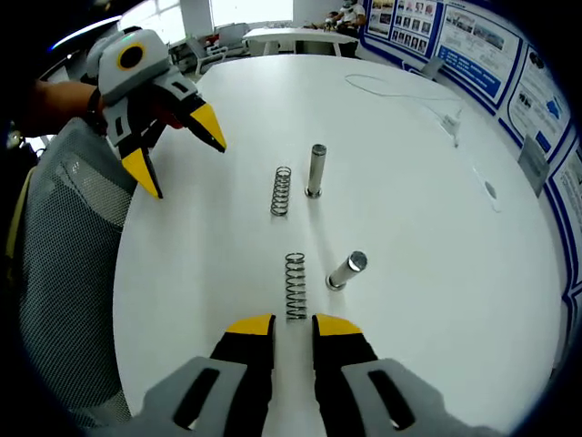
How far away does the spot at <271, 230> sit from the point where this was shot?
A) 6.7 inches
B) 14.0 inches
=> A
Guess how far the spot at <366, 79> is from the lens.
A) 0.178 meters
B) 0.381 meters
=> B
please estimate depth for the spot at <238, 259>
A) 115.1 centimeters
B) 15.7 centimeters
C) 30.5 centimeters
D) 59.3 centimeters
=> B
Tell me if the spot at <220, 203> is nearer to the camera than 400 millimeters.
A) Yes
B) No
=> A
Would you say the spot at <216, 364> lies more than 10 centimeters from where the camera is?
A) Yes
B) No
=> B
